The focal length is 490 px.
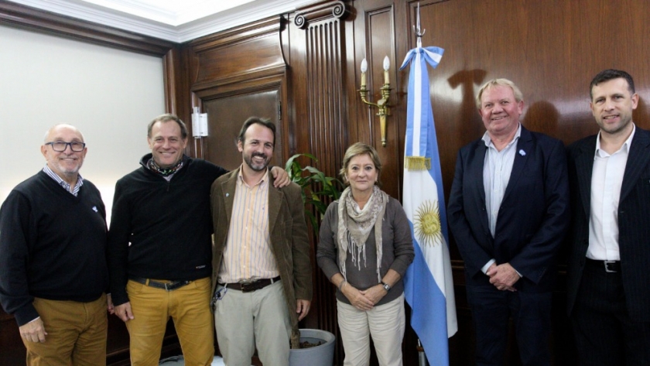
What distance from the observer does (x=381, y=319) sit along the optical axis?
231cm

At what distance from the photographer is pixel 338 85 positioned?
3.22 meters

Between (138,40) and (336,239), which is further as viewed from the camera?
(138,40)

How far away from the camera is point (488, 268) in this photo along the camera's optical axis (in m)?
2.23

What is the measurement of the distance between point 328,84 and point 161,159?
1.34 meters

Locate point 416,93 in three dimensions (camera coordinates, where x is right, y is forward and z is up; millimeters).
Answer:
(494, 2619, 483)

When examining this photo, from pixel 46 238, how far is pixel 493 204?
6.66 feet

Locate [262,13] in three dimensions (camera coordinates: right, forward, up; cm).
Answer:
(-45, 354, 123)

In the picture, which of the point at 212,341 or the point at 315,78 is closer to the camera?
the point at 212,341

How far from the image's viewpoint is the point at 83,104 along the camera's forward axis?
353 cm

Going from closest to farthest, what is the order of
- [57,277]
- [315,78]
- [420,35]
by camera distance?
[57,277] < [420,35] < [315,78]

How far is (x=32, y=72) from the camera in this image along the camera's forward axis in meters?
3.25

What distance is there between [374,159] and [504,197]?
634mm

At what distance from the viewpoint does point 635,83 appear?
230cm

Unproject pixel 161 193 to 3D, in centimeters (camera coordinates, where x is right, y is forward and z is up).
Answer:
(-79, 235, -5)

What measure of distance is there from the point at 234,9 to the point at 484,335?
108 inches

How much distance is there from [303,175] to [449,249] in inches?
45.1

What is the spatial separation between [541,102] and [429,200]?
2.53 feet

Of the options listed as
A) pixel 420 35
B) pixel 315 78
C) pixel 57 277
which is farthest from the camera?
pixel 315 78

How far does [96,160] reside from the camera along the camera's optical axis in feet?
11.9

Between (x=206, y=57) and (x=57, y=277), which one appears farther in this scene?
(x=206, y=57)

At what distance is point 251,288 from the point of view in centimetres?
230

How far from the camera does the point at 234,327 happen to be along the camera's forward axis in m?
2.31
